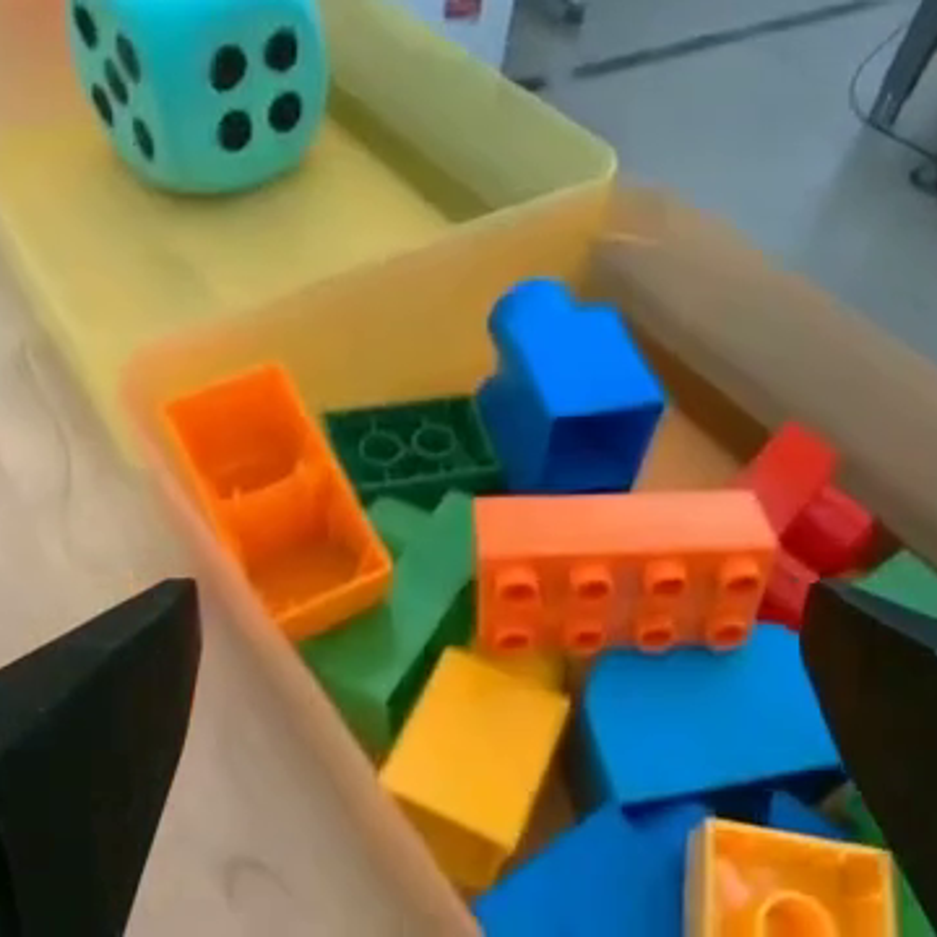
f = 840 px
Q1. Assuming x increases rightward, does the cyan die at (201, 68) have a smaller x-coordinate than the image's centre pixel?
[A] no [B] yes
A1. [B]

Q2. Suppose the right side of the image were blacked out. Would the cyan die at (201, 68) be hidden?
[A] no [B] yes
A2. [A]

